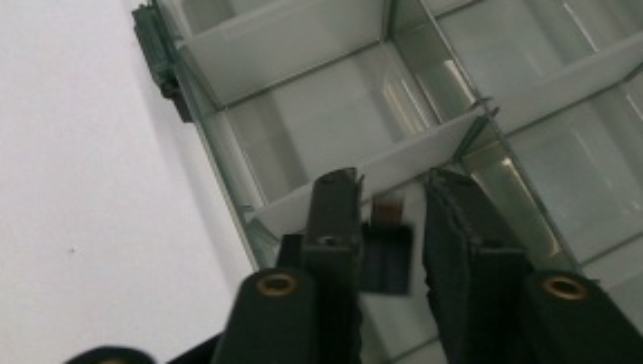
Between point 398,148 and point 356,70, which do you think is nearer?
point 398,148

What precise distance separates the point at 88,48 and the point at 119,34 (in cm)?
1.2

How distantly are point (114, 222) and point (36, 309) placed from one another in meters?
0.03

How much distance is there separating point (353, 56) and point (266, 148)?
0.141 feet

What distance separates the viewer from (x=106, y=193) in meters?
0.16

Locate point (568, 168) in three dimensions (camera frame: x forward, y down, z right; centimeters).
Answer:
(15.1, -0.4, 7.9)

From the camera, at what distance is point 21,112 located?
170 mm

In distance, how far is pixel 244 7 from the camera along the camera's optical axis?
0.17 metres

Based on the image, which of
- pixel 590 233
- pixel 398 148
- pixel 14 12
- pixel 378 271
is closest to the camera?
pixel 378 271

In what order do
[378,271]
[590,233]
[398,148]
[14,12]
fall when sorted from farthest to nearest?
[14,12] > [590,233] > [398,148] > [378,271]

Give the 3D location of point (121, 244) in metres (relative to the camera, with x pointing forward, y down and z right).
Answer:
(0.156, 0.020, -0.063)

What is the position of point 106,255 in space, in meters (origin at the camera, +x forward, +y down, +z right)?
(0.156, 0.023, -0.067)

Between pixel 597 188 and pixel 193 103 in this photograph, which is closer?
pixel 193 103

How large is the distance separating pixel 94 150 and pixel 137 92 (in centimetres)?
2.4

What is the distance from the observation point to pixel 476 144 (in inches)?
5.13

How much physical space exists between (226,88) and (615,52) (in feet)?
0.36

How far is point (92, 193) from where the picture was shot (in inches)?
6.34

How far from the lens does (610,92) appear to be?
0.15 metres

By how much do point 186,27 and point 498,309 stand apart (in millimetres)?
146

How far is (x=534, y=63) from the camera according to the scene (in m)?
0.16

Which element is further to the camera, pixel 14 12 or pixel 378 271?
pixel 14 12

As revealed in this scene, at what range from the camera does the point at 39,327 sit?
152mm

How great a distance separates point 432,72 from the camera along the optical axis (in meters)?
0.14
